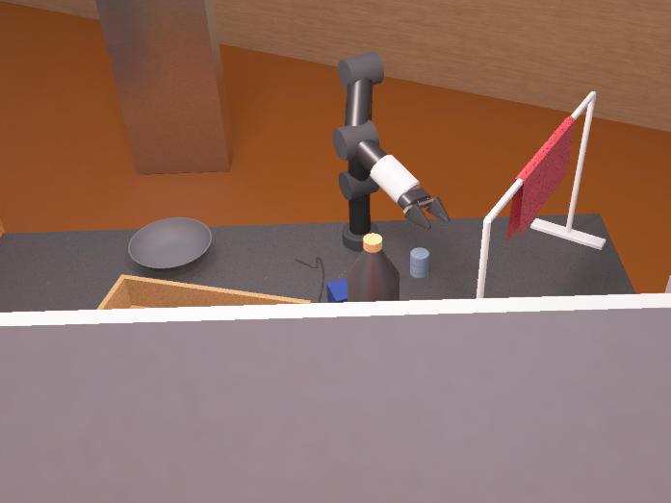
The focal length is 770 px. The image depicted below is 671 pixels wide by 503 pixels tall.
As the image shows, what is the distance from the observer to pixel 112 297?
1514 millimetres

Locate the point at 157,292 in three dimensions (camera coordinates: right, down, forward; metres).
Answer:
(-0.360, 0.084, 1.555)

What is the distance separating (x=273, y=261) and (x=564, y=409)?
95.4cm

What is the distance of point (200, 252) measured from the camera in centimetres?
171.2

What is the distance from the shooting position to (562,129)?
139.3 cm

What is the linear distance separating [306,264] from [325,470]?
0.807 metres

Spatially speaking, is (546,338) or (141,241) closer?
(546,338)

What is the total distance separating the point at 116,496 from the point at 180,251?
0.850 meters

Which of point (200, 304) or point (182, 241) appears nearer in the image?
point (200, 304)

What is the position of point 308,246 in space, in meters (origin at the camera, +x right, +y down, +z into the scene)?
(-0.061, -0.011, 1.733)

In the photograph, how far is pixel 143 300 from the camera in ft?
5.183

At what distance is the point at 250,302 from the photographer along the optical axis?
59.25 inches

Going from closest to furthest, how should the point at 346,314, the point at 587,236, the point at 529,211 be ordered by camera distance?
the point at 346,314 < the point at 529,211 < the point at 587,236

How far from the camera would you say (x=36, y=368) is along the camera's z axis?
80.0 cm

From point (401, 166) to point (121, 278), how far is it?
2.003 feet

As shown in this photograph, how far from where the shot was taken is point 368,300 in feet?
4.126

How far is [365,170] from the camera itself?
1.597 m
